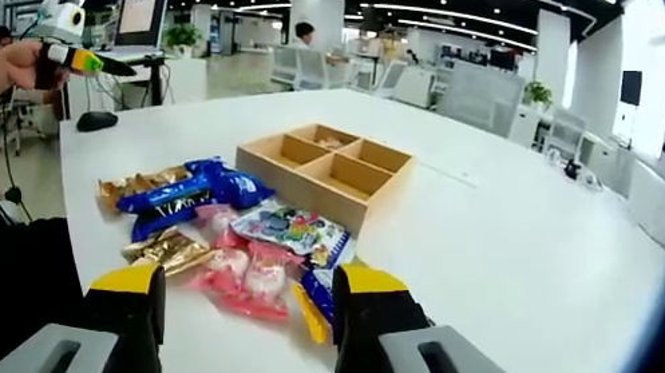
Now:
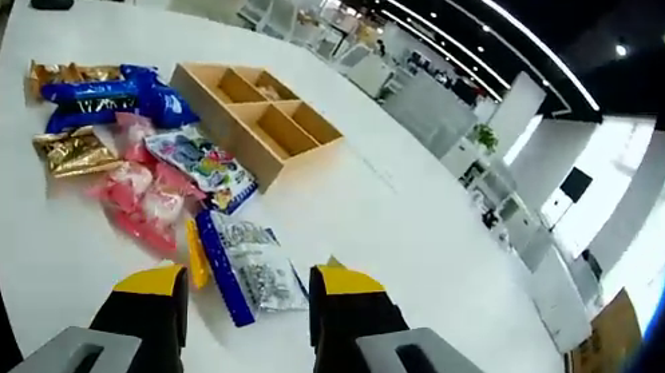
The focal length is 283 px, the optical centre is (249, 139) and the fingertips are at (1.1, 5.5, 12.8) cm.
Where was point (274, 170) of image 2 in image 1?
[360, 213]
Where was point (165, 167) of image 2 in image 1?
[257, 245]
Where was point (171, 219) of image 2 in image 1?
[278, 289]
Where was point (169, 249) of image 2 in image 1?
[282, 317]
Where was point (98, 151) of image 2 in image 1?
[189, 247]
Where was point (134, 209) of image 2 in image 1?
[239, 290]
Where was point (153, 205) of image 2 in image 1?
[256, 281]
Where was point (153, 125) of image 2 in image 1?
[233, 209]
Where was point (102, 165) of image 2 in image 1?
[196, 259]
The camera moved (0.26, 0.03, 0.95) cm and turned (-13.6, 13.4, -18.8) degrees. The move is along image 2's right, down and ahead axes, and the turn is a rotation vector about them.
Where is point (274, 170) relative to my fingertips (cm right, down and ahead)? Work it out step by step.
Match in image 1: (360, 213)
Lens distortion: small
Without the rotation = (360, 213) rotated by (13.6, -13.4, 18.8) degrees = (271, 161)
Shift in y = 161 − 170 = -9 px, too small to triangulate
Depth by eye ≈ 29.2 cm
Right of the camera ≈ 2.7 cm
Down from the camera ≈ 3.3 cm
From the fingertips = (right, down, depth) − fingertips = (2.7, 3.3, 29.2) − (1.1, 5.5, 12.8) = (1.6, -2.2, 16.4) cm
Would the fingertips close on that exact spot? no
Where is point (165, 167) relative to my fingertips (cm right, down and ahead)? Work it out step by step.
Match in image 1: (257, 245)
Lens distortion: small
Without the rotation = (257, 245) rotated by (13.6, -13.4, 18.8) degrees = (169, 163)
Shift in x = 169 − 165 = 4 px, too small to triangulate
Depth by eye ≈ 23.4 cm
Right of the camera ≈ -7.2 cm
Down from the camera ≈ 2.5 cm
From the fingertips = (right, down, depth) − fingertips = (-7.2, 2.5, 23.4) − (1.1, 5.5, 12.8) = (-8.3, -3.0, 10.6) cm
Would the fingertips close on that exact spot? no
